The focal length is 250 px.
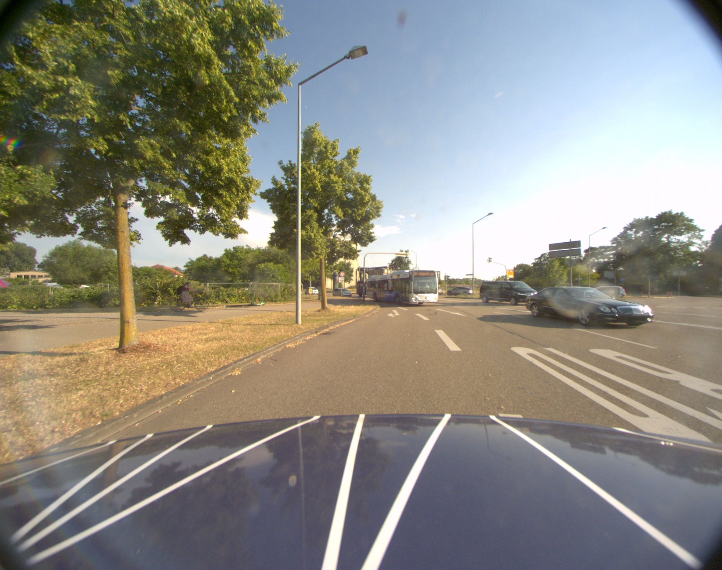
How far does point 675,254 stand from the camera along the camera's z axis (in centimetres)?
6081

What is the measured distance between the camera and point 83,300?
18.6 metres

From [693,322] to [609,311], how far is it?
4789 millimetres

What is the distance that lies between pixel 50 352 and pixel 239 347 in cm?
431

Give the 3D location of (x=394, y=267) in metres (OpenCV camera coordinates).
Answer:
(8.03, -5.30, 64.40)

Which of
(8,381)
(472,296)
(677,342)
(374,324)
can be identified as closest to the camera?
(8,381)

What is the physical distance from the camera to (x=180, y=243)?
7.26 metres

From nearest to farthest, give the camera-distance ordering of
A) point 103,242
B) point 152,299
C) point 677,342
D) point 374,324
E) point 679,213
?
point 103,242 < point 677,342 < point 374,324 < point 152,299 < point 679,213

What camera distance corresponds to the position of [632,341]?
7118 mm

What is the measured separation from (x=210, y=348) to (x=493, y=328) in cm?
967

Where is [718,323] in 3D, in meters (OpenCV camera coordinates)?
(14.07, 1.41, 10.02)

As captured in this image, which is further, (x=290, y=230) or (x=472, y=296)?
(x=472, y=296)

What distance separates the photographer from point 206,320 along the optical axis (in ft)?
38.4

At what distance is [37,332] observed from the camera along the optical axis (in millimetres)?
8241

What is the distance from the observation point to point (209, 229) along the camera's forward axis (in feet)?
23.6

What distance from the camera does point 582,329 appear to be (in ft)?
30.2

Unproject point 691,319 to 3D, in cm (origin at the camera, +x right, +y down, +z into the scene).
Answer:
(1464, 140, 1126)

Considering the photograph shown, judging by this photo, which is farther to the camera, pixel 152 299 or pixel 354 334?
pixel 152 299

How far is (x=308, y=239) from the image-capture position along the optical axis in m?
11.4

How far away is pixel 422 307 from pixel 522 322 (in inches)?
383

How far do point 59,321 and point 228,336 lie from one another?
8121 mm

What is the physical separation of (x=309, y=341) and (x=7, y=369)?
6.03 meters

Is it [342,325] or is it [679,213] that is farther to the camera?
[679,213]
